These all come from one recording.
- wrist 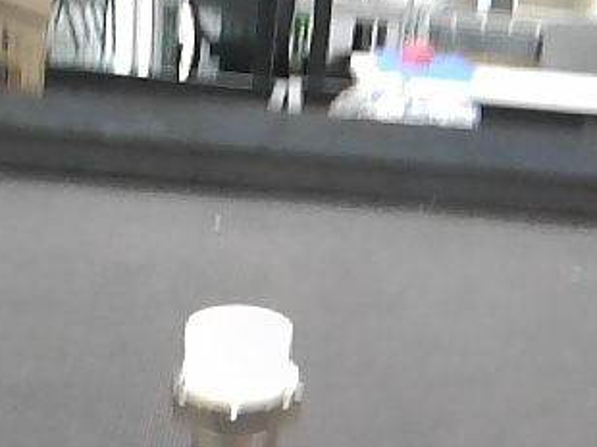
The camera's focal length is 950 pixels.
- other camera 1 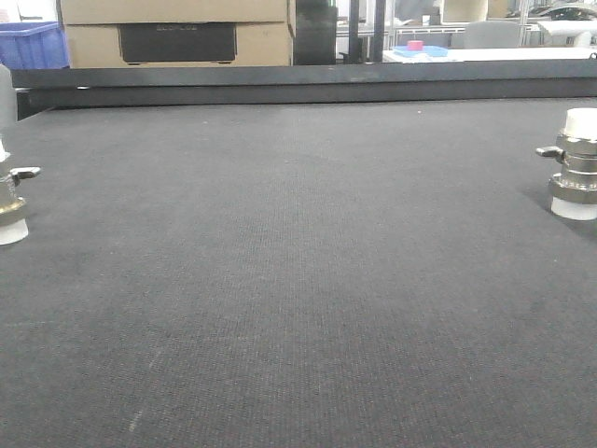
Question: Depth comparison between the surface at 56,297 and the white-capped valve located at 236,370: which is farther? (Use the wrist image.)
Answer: the surface at 56,297

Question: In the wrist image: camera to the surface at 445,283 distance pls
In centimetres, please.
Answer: 73.2 cm

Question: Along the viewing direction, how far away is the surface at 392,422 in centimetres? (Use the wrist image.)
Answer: 50.5 cm

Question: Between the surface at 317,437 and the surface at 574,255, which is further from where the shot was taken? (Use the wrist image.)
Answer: the surface at 574,255

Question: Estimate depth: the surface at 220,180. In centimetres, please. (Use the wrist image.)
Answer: 95.8 cm

